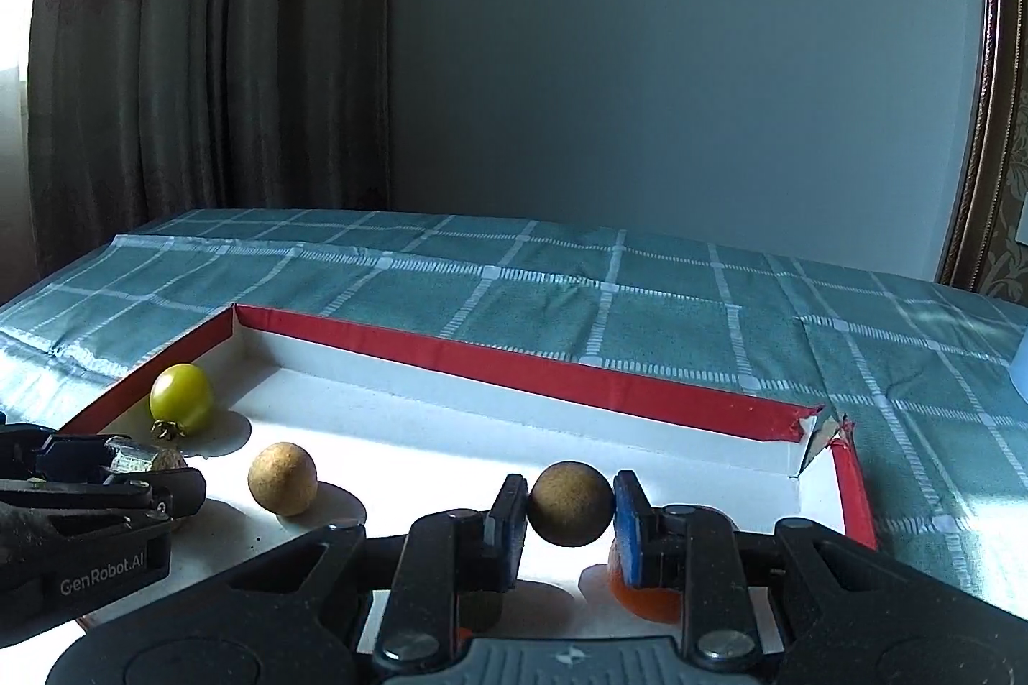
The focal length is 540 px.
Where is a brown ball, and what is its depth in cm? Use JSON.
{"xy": [572, 504], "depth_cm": 13.2}
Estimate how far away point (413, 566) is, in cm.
7.5
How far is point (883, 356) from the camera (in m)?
0.35
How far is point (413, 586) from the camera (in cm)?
7.0
